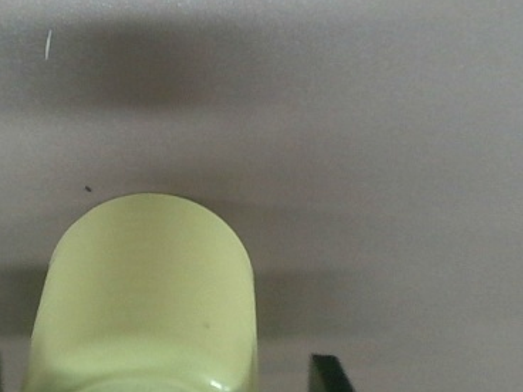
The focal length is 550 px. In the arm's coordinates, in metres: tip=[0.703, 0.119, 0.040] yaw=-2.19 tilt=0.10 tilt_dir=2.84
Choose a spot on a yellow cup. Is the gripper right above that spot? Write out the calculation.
Yellow cup: pixel (144, 367)
Going straight down, the gripper lands at: (160, 369)
Offset right in the image ≈ -0.002 m
Offset up in the image ≈ 0.028 m
Image right, in the arm's axes = (cos(yaw), sin(yaw)) = (cos(-2.19), sin(-2.19)) = (-0.580, -0.814)
Image up, in the arm's axes = (-sin(yaw), cos(yaw)) = (0.814, -0.580)
Move = offset right · image right + offset up · image up = -0.002 · (-0.580, -0.814) + 0.028 · (0.814, -0.580) = (0.024, -0.015) m
New position = tip + move = (0.703, 0.119) + (0.024, -0.015) = (0.727, 0.104) m
Distance to move = √(0.024² + (-0.015)²) = 0.028 m
Lined up (within 0.02 m)? 0.028 ≥ 0.02, so no
